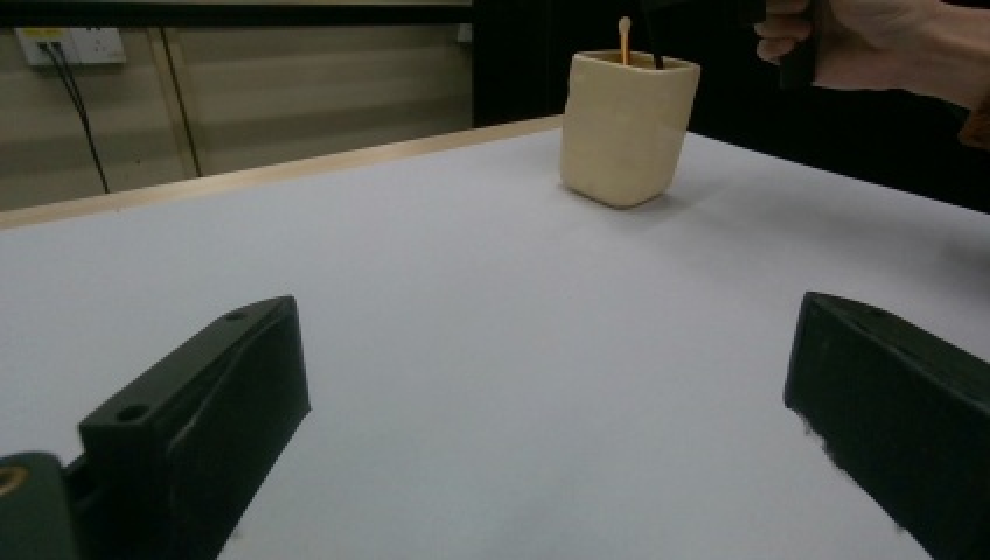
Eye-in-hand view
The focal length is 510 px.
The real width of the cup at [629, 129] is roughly 9.6 cm.
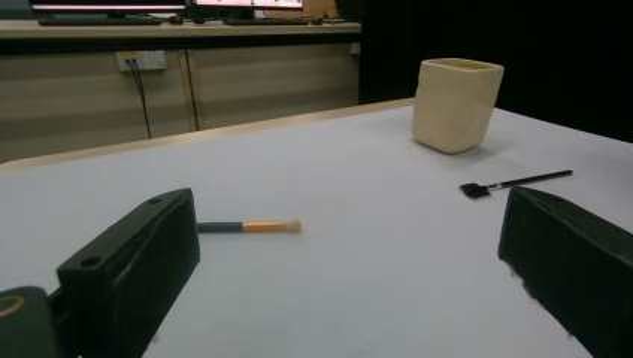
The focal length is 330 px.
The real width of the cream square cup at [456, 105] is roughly 10.1 cm.
